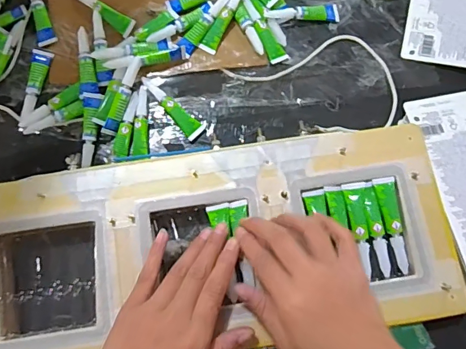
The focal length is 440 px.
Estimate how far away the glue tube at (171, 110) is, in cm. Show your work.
Endpoints: (145, 78), (198, 138)
True size ≈ 8.1 cm
Size in pixels = √((198 - 145)² + (138 - 78)²) = 80 px
Depth = focal length · true size / size in pixels = 440 · 8.1 / 80 = 44.5 cm
